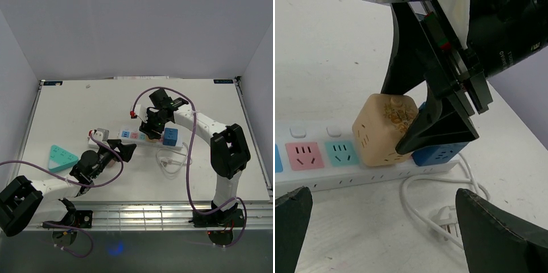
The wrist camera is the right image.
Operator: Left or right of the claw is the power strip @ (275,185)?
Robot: Left.
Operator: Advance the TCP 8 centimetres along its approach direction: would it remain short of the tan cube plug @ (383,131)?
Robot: Yes.
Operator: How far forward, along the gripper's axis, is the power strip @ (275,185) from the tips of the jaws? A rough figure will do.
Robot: 6 centimetres.
